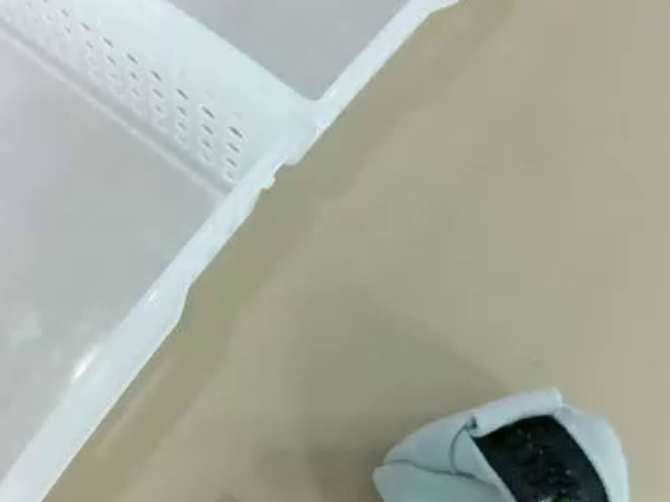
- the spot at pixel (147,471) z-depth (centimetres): 24.1
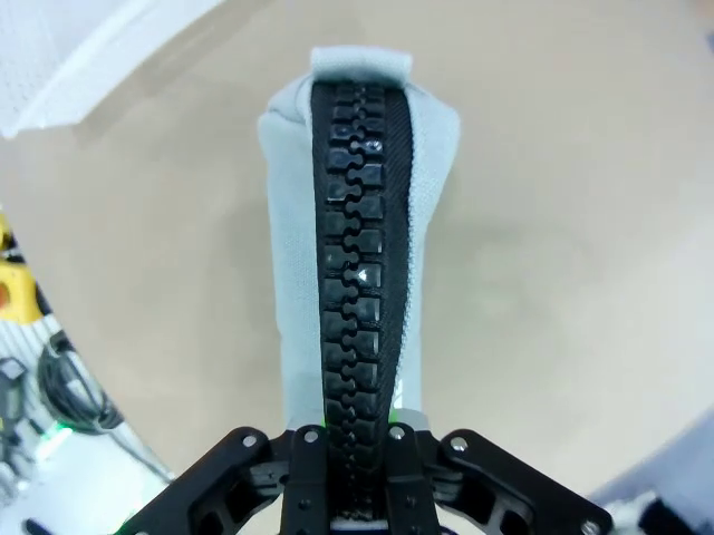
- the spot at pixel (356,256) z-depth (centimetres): 9.1
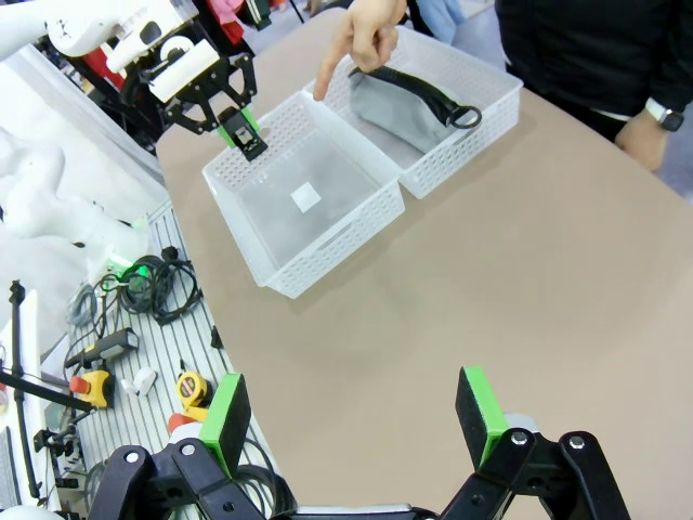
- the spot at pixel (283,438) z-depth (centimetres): 44.1
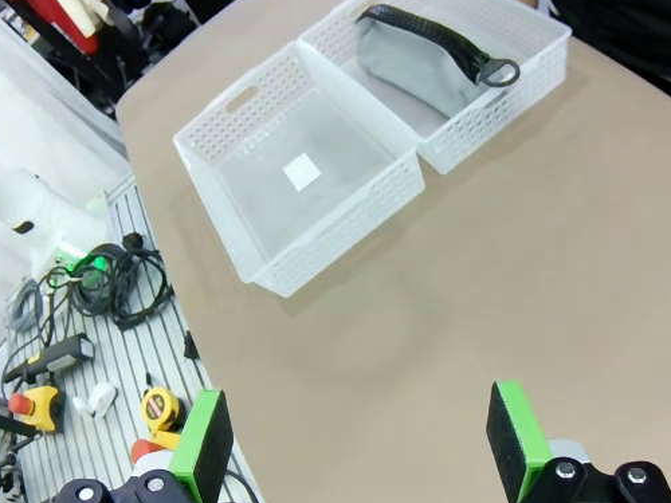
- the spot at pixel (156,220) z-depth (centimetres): 68.5
